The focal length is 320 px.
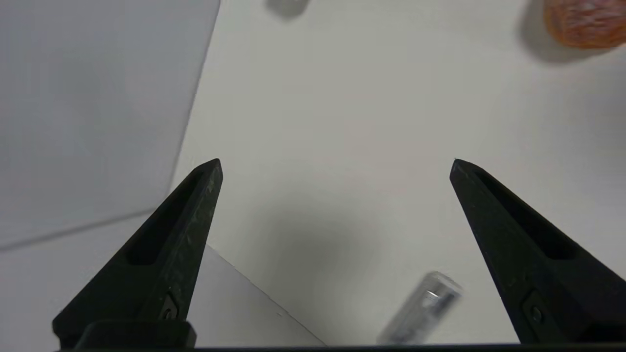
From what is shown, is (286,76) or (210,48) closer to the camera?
(286,76)

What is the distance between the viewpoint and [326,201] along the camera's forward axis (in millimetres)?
408

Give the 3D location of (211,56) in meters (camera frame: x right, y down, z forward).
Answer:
(-0.148, -0.175, 0.472)

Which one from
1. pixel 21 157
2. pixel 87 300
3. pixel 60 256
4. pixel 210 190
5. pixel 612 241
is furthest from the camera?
pixel 60 256

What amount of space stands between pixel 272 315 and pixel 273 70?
0.342 m

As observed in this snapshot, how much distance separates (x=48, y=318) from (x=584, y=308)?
0.446m

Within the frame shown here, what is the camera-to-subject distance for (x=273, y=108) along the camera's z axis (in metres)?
0.428

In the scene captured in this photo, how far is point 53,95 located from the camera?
0.347 meters

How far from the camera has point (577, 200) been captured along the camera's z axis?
27.9 centimetres

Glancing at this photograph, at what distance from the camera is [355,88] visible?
367 mm

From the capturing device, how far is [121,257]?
0.245 ft

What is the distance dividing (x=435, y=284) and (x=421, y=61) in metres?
0.238

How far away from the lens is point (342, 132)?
1.257ft

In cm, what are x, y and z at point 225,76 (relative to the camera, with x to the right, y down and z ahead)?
(-12.4, -14.4, 46.3)

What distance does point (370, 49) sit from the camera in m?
0.352

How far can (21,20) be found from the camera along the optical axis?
0.299 m

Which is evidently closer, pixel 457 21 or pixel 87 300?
pixel 87 300

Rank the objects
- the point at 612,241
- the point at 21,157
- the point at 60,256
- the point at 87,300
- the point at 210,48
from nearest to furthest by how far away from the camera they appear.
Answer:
the point at 87,300, the point at 612,241, the point at 21,157, the point at 60,256, the point at 210,48

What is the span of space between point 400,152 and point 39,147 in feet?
1.359

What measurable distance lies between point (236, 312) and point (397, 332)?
21.2 cm

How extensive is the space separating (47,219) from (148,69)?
0.236 m

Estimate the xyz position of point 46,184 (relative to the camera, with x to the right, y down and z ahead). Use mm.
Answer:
(-326, 13, 387)
